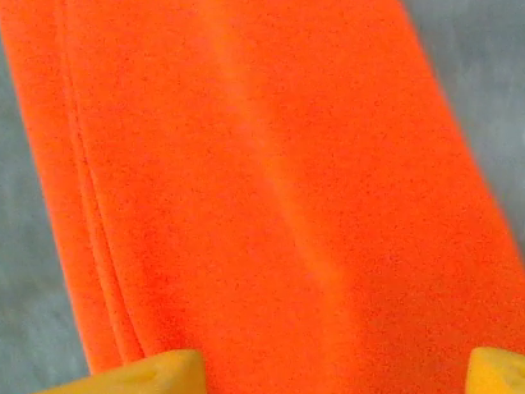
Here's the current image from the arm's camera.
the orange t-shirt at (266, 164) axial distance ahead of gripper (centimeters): 9.7
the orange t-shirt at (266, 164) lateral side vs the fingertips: left
